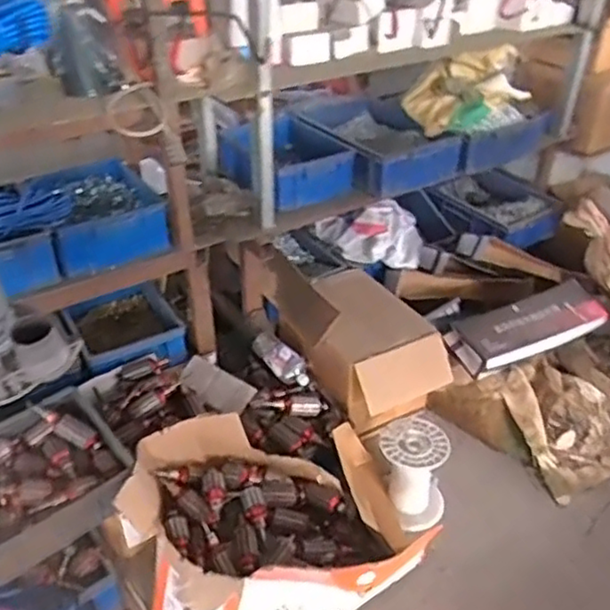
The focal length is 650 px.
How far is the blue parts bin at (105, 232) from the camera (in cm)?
184.6
